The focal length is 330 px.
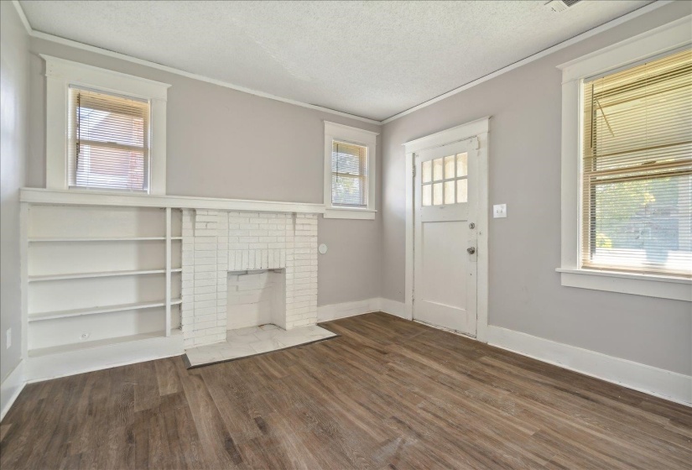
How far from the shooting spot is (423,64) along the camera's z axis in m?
3.23

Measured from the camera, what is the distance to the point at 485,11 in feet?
8.05

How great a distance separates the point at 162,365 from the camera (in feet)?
9.57

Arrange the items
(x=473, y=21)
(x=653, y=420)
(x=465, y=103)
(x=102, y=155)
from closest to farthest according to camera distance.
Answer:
(x=653, y=420) → (x=473, y=21) → (x=102, y=155) → (x=465, y=103)

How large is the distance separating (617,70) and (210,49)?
347 centimetres

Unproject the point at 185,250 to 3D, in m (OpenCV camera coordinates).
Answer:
(-1.62, 0.16, 3.29)

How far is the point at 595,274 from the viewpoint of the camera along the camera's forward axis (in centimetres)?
269

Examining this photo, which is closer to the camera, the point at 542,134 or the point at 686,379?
the point at 686,379

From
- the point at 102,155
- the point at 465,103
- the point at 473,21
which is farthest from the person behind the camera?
the point at 465,103

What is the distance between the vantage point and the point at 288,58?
3.13m

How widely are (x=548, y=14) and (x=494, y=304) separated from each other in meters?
2.60

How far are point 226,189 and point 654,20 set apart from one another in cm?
400

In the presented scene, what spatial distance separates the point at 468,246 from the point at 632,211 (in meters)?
1.47

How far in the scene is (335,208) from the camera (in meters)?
4.46

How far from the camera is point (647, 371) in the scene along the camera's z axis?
7.97ft

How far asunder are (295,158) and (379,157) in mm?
1411

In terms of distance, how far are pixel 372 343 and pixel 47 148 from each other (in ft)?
11.5

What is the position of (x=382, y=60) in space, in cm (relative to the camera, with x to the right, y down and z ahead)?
(36, -169, 315)

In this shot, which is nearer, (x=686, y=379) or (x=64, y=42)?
(x=686, y=379)

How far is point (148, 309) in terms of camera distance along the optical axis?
10.6ft

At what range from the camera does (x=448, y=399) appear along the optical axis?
7.75 ft

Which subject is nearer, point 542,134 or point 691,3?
point 691,3

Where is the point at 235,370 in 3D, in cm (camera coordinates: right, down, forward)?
(-96, 118, 283)
